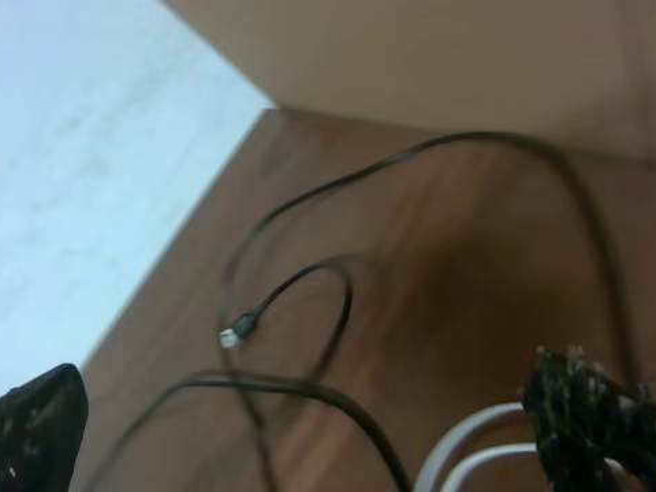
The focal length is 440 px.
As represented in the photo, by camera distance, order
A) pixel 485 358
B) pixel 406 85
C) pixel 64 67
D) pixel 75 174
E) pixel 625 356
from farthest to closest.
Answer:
pixel 75 174 → pixel 64 67 → pixel 406 85 → pixel 485 358 → pixel 625 356

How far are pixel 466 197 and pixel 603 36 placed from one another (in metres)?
0.13

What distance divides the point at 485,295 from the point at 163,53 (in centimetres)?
39.7

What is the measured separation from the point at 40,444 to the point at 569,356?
223 millimetres

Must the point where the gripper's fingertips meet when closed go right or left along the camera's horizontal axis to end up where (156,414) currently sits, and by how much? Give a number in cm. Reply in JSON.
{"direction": "left", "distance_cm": 14.6}

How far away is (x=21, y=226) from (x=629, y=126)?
1.635ft

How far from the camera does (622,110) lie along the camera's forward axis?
229mm

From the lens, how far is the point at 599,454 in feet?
0.25

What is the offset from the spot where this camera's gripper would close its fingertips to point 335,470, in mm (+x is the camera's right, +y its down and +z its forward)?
(12, 99, 169)

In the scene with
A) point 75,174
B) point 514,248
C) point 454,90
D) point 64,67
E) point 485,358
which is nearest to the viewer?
point 485,358

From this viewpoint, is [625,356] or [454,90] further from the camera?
[454,90]

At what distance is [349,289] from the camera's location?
32.8 cm

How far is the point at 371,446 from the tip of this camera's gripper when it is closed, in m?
0.19

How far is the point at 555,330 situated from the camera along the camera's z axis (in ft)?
0.76

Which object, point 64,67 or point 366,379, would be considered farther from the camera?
point 64,67

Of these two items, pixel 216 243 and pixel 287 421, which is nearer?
pixel 287 421

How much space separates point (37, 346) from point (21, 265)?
0.10 m

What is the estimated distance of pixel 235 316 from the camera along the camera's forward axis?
1.280 ft

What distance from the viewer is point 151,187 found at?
0.48m

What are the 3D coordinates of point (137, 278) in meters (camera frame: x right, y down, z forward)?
(-0.225, 0.038, 0.508)

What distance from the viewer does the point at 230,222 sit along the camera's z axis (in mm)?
474

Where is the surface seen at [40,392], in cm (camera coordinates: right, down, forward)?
(-5.2, 2.7, 7.7)

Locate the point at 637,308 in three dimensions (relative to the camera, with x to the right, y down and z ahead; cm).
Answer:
(14.4, 2.9, 21.7)

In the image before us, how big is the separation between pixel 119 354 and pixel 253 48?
356mm

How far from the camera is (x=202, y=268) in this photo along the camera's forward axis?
0.46 metres

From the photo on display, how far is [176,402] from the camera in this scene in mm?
378

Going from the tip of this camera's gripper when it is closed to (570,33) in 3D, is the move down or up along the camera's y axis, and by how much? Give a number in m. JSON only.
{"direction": "up", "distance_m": 0.129}
